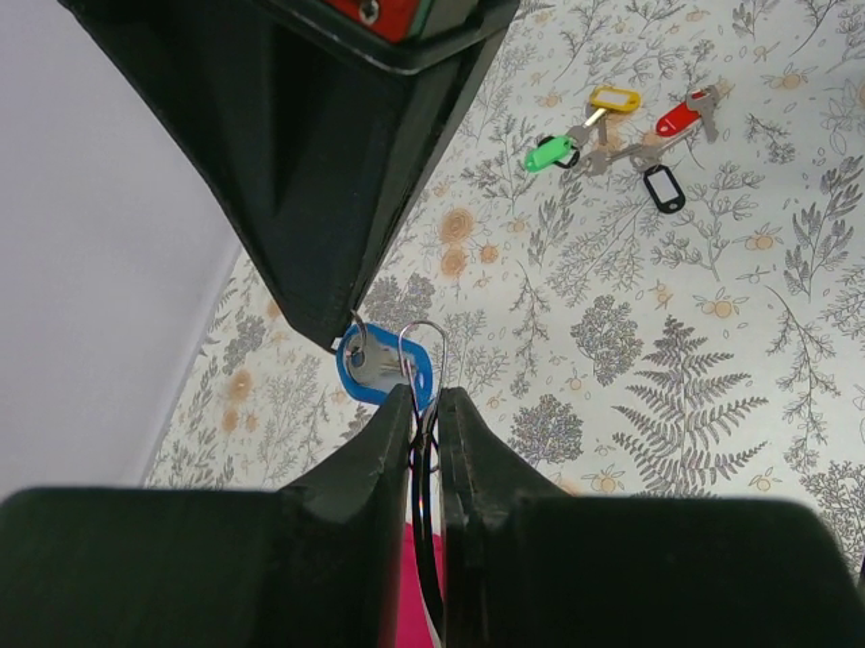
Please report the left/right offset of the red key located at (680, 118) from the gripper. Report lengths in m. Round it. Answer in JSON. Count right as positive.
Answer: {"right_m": 0.21}
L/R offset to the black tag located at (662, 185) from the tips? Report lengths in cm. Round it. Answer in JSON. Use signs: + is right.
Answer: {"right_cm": 19}
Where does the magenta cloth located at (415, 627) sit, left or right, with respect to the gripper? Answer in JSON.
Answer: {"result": "left"}
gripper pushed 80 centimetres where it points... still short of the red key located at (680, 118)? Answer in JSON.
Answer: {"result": false}
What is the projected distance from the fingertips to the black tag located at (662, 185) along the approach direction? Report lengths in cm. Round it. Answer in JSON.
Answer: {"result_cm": 29}
